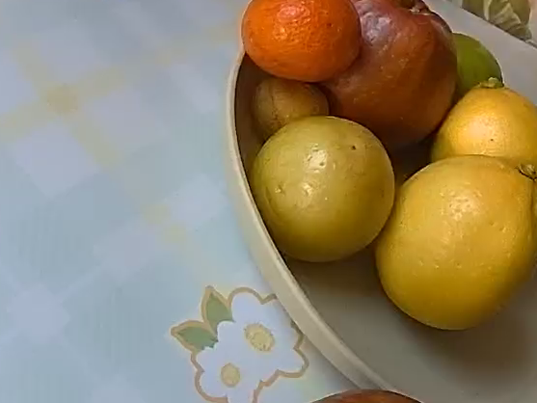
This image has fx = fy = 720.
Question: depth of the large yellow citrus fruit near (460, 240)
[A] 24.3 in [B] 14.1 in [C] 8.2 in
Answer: C

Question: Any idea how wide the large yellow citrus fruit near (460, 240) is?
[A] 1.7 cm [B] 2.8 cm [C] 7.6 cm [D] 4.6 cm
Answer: D

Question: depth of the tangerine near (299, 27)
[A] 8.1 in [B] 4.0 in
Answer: A

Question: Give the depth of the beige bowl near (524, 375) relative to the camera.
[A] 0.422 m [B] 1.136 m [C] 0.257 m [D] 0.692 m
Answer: C

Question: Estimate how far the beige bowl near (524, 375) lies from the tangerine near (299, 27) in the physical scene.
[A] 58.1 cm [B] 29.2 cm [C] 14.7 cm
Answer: C

